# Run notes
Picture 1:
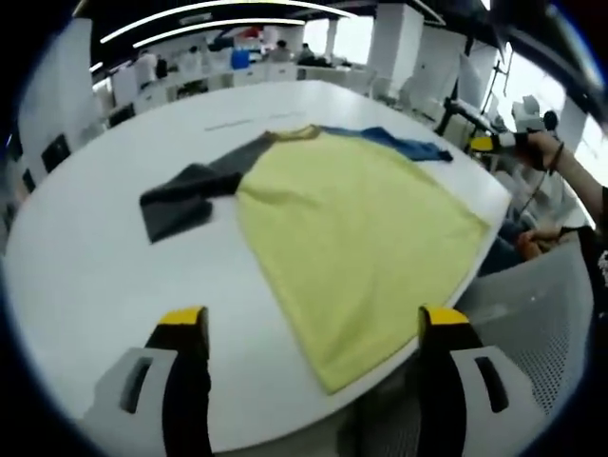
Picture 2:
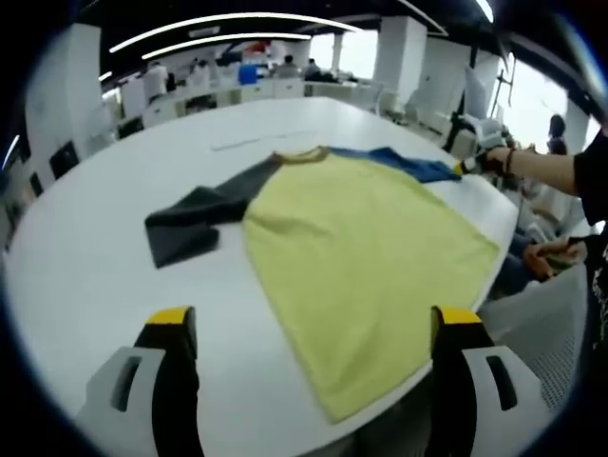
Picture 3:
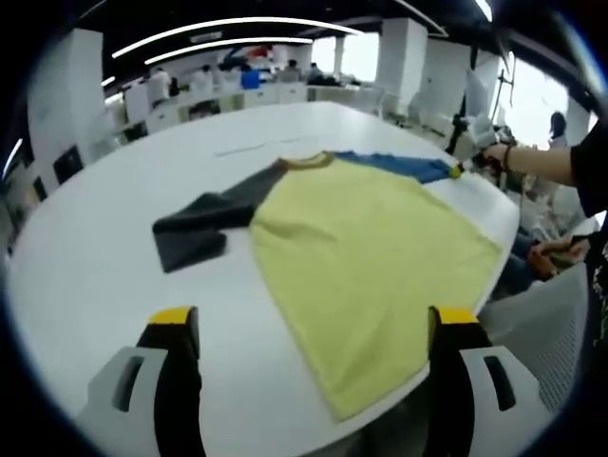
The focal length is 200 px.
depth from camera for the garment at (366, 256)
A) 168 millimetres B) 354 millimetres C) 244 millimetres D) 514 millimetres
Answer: C) 244 millimetres
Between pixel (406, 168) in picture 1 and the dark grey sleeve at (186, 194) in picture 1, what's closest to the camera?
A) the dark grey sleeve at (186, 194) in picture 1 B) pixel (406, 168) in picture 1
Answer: A) the dark grey sleeve at (186, 194) in picture 1
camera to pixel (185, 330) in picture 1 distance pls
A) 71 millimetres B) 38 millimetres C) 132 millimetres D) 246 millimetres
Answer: A) 71 millimetres
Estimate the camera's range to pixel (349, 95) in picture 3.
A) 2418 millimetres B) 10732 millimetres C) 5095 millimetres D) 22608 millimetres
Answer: A) 2418 millimetres
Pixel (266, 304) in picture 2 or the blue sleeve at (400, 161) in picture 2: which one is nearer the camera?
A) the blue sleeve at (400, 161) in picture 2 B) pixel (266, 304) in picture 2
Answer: B) pixel (266, 304) in picture 2
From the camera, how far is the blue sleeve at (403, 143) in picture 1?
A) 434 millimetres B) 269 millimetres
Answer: A) 434 millimetres
